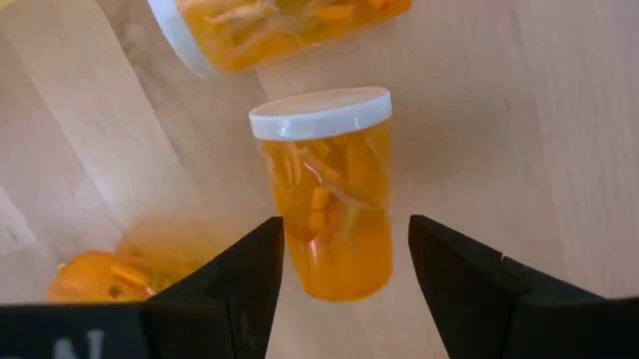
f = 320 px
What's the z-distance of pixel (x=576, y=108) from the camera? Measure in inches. It's 5 in away.
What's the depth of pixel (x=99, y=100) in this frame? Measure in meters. It's roughly 0.13 m from the lens.
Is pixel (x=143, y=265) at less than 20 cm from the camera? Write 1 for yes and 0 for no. 1
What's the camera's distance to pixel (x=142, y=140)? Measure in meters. Approximately 0.14 m.
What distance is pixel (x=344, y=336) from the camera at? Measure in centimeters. Somewhere near 16 cm.
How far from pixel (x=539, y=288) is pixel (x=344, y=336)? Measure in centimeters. Close to 12 cm.
